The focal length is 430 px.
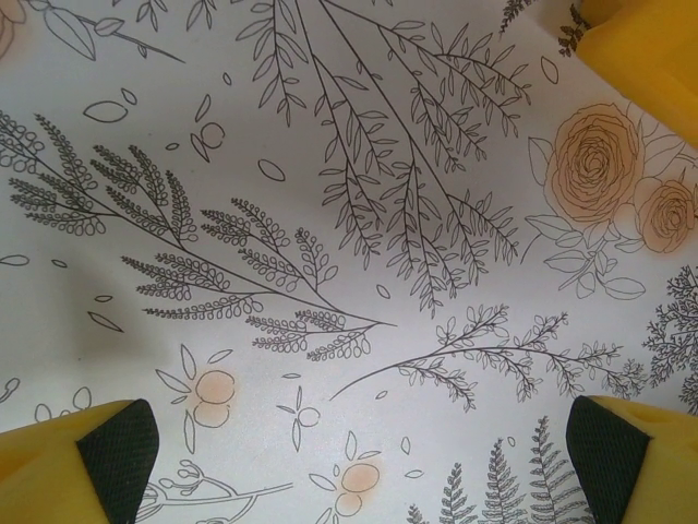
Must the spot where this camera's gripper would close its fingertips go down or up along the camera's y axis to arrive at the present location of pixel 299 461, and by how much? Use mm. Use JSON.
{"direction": "down", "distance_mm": 27}

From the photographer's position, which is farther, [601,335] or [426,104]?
[601,335]

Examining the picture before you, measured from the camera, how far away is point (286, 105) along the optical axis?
0.356ft

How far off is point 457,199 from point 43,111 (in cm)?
10.8

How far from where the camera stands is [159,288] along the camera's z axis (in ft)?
0.356

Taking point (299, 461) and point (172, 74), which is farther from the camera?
point (299, 461)

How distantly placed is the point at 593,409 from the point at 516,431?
3.11 inches

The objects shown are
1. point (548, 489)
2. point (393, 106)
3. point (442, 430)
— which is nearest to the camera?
point (393, 106)

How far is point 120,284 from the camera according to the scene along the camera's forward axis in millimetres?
106

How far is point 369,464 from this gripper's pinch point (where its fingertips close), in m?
0.055

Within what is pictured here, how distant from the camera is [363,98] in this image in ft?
0.374

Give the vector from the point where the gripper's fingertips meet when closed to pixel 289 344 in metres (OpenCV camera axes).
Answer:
(-0.020, -0.011, 0.028)

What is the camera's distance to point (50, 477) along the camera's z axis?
6.4cm

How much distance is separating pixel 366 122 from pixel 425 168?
22 mm

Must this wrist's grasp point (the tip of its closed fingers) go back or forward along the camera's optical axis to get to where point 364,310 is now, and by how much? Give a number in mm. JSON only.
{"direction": "forward", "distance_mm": 33}

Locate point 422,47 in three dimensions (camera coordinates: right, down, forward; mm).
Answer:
(19, -59, 116)

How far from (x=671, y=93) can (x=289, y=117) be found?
0.315 feet

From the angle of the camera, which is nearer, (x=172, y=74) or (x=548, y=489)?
(x=172, y=74)

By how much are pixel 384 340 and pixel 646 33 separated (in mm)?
102

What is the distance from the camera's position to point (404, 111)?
0.118 meters

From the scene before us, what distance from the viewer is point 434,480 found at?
5.83 inches

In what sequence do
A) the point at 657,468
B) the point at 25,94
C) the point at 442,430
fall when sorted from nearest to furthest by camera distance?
the point at 657,468
the point at 25,94
the point at 442,430

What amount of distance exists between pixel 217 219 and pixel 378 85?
2.21 inches

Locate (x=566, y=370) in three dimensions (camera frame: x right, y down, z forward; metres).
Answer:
(0.079, 0.040, 0.156)

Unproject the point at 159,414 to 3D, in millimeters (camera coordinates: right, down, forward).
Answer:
(-53, 41, 115)

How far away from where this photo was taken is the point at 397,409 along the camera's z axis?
0.451 feet

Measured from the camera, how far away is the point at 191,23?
0.324ft
